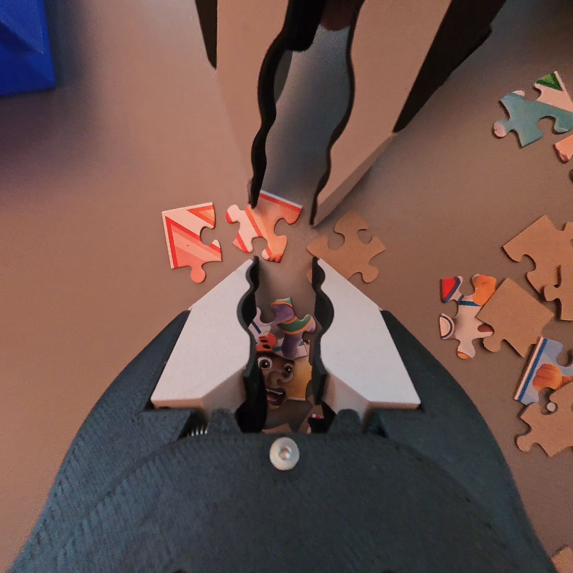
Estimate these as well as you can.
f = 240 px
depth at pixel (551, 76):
5.9 inches
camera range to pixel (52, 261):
6.2 inches
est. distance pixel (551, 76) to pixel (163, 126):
9.7 inches
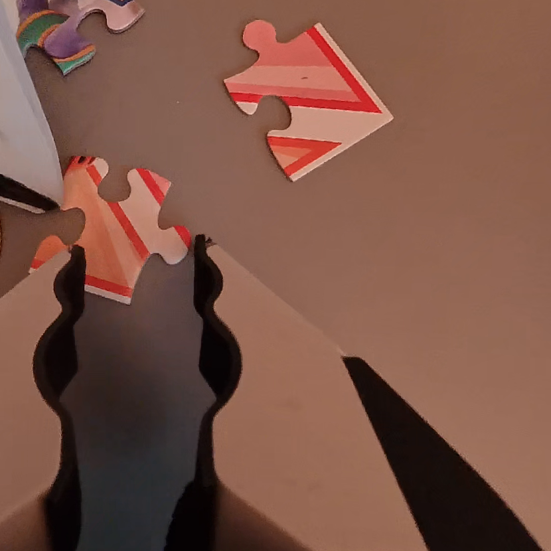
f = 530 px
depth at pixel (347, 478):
3.0 inches
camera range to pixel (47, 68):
6.4 inches
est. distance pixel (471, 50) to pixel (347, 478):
5.6 inches
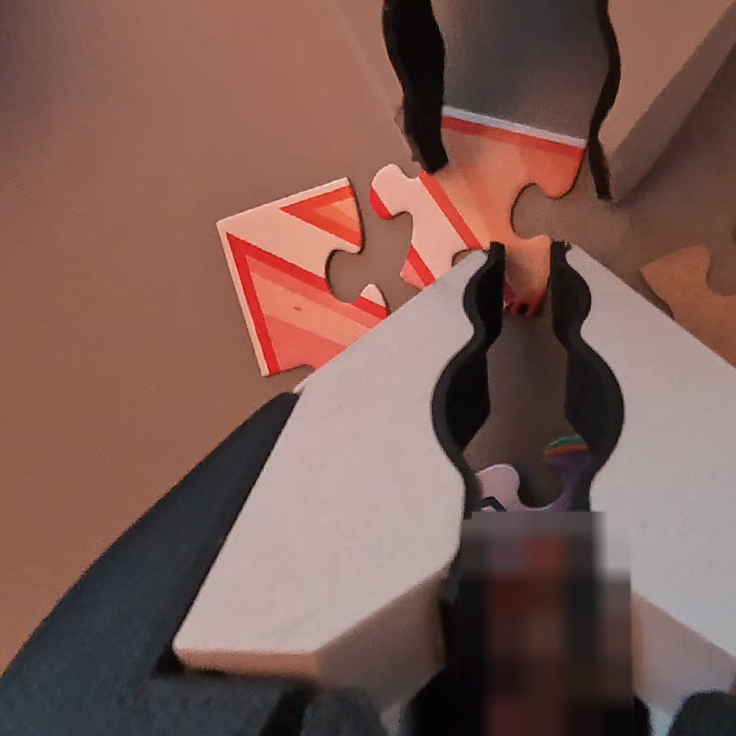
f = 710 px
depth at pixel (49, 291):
7.6 inches
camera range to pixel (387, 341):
4.2 inches
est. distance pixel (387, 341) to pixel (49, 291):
4.6 inches
